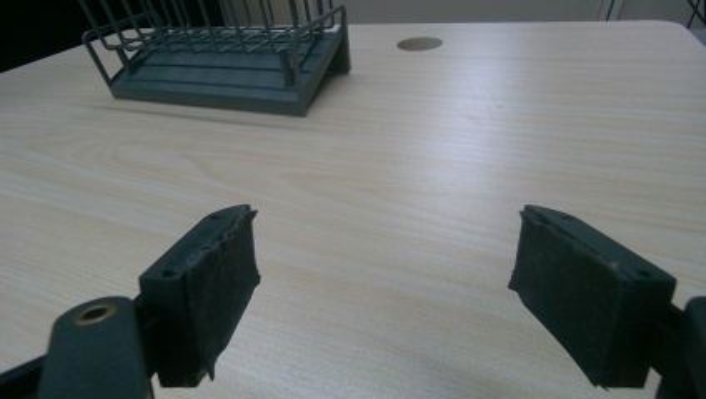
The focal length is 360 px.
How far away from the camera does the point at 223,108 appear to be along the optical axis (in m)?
0.381

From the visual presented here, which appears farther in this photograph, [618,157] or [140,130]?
[140,130]

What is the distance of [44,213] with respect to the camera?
0.871ft

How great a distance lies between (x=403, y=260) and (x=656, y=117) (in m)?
0.260

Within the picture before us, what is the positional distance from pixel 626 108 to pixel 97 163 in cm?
46.4

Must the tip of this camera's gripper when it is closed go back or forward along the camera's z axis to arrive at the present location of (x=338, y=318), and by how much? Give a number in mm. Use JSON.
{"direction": "forward", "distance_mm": 62}

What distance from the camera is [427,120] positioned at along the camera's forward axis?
0.323m

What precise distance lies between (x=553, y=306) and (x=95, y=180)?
338 mm

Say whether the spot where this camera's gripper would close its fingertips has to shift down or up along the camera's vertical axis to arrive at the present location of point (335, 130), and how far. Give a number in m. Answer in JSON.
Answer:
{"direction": "up", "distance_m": 0.071}

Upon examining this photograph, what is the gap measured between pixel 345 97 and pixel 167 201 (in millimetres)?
206

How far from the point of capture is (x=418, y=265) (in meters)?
0.195

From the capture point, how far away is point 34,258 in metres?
0.227

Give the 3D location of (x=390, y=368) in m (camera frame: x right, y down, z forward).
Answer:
(0.017, 0.071, 0.153)

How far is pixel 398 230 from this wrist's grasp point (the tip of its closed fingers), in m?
0.107

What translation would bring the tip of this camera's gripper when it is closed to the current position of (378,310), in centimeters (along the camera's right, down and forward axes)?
(0.4, 4.5, 6.3)

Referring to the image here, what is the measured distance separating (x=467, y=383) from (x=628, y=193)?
0.169m

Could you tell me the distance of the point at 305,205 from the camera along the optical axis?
9.62 inches

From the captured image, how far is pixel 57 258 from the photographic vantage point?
22.5cm

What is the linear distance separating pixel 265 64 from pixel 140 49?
17.8cm

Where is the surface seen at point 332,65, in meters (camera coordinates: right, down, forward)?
(-0.023, -0.161, 0.429)

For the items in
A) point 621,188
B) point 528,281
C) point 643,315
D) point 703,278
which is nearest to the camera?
point 643,315

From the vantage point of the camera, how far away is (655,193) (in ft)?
0.729

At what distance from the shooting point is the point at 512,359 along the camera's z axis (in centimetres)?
15.1

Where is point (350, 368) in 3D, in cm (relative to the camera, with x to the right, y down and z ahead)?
(0.0, 7.2, 15.4)

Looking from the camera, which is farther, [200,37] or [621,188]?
[200,37]

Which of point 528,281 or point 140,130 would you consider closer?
point 528,281

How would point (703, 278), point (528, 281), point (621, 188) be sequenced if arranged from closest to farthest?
1. point (528, 281)
2. point (703, 278)
3. point (621, 188)
